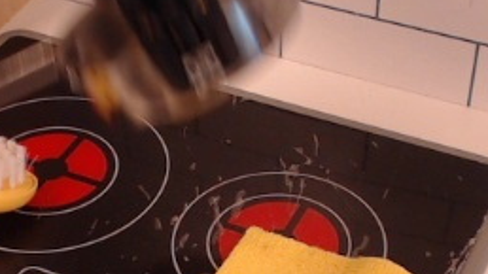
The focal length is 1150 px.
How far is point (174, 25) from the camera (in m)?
0.335
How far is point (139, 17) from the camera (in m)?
0.364
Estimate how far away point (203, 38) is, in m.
0.350
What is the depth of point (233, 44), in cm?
39.0
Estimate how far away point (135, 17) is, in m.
0.364
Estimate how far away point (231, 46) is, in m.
0.389
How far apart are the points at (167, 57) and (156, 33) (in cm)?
1.1
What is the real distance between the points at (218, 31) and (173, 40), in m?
0.016
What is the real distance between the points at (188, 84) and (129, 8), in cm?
4.3
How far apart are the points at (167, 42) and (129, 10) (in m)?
0.017
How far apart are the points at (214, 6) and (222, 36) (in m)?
0.014
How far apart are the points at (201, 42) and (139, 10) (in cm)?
3.0
